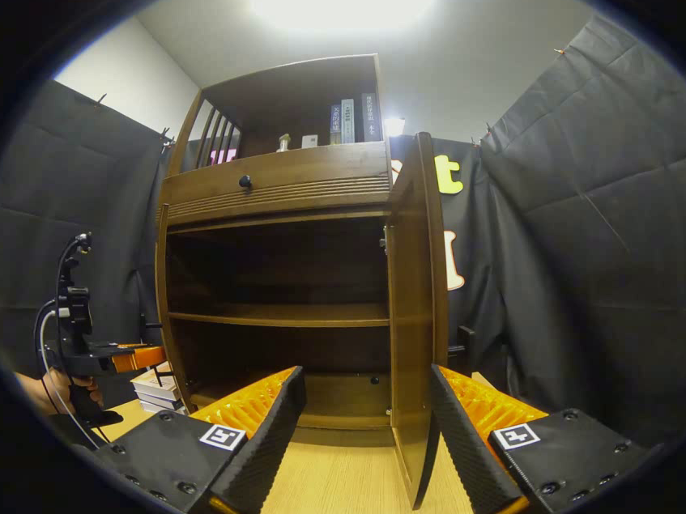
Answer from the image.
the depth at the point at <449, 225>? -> About 1.24 m from the camera.
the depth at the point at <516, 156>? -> About 0.89 m from the camera.
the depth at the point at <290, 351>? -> About 0.88 m from the camera.
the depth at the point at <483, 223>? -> About 1.22 m from the camera.
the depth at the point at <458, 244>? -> About 1.22 m from the camera.
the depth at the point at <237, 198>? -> About 0.50 m from the camera.
